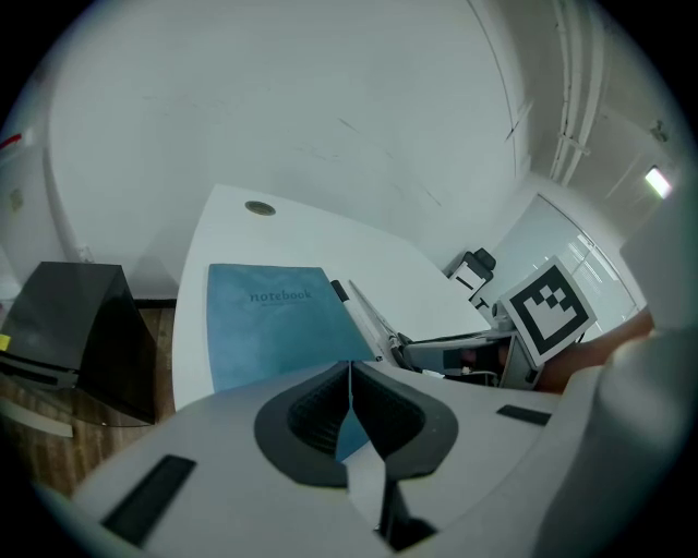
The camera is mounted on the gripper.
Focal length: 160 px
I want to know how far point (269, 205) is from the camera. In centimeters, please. 35.0 centimeters
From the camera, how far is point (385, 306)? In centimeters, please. 28.3 centimeters
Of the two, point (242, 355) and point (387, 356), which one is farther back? Point (387, 356)
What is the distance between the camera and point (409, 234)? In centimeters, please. 118.8 centimeters
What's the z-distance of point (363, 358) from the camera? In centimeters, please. 16.2 centimeters
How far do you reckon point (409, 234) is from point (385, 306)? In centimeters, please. 106.1 centimeters
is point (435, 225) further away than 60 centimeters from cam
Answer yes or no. Yes
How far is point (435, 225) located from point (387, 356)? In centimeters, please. 139.4 centimeters
